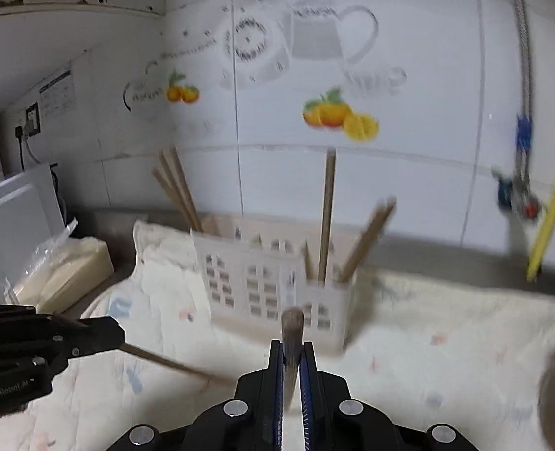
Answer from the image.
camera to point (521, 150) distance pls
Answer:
Estimated at 0.26 metres.
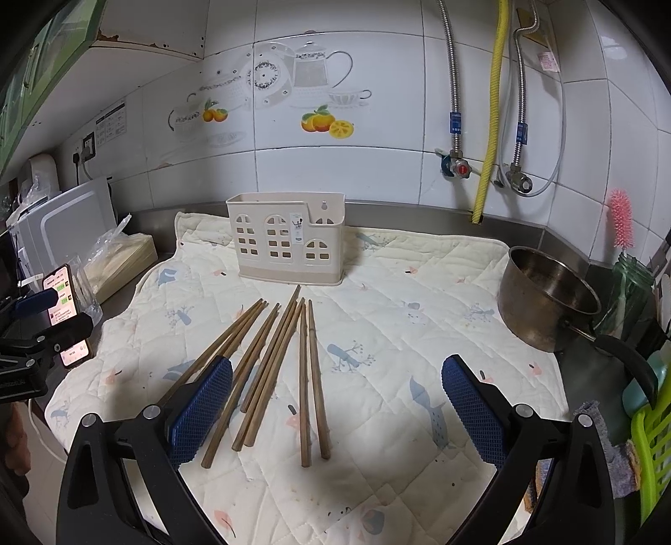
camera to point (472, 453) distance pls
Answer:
Estimated at 0.18 metres.
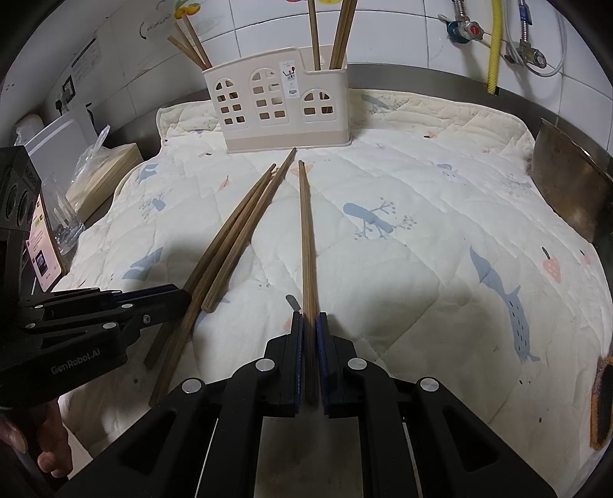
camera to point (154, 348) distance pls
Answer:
Estimated at 0.12 metres.
